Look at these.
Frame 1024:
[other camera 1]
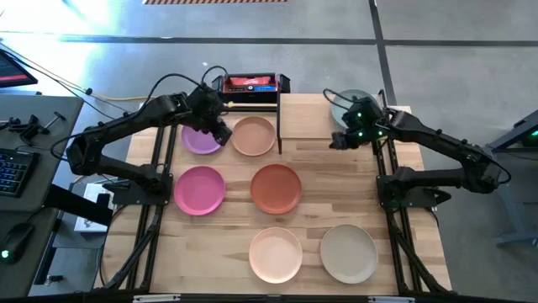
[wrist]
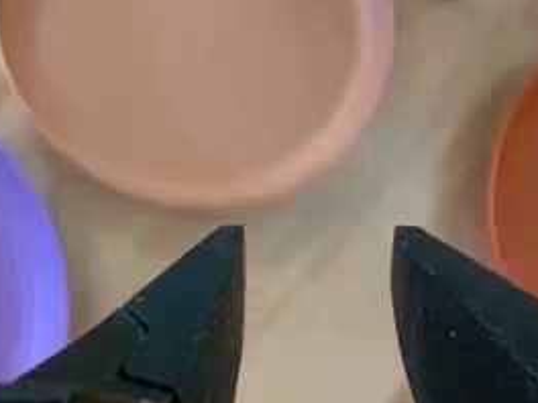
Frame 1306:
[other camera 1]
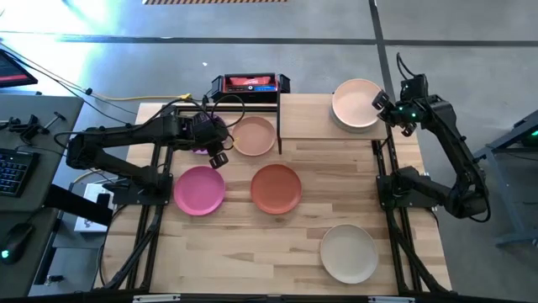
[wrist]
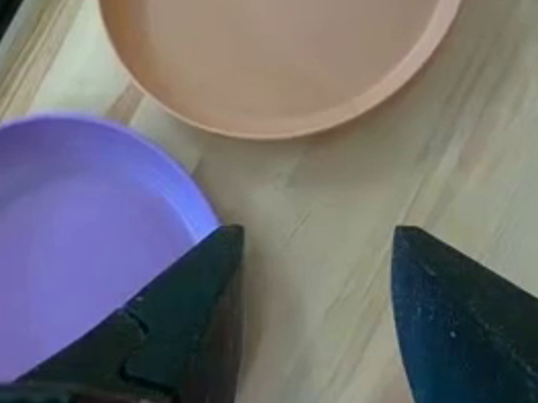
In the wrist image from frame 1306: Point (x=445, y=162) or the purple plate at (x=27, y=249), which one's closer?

Point (x=445, y=162)

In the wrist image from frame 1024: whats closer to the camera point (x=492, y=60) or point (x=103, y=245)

Point (x=103, y=245)

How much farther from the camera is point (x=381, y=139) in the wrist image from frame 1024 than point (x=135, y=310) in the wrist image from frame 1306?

0.259 metres

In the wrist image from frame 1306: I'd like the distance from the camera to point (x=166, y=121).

0.337 metres

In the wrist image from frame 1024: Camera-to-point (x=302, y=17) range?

0.330 metres

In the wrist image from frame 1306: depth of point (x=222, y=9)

0.333 metres

